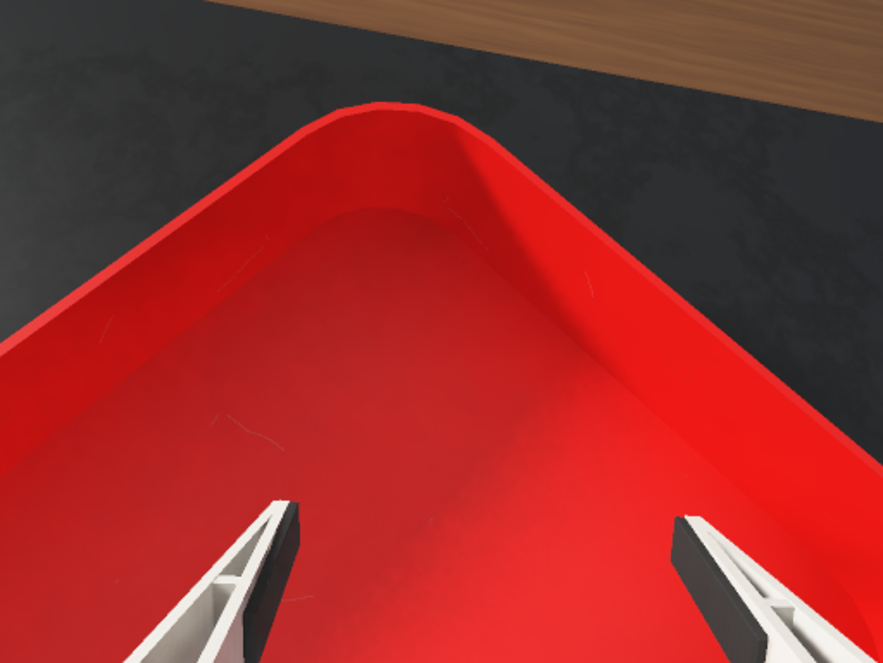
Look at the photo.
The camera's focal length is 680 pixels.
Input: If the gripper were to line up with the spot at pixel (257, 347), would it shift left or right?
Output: Left
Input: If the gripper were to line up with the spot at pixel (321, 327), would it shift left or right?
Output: Left
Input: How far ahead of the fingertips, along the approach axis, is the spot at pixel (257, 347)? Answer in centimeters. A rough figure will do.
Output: 8 cm
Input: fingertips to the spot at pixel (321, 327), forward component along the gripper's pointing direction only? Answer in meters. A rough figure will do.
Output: 0.08 m
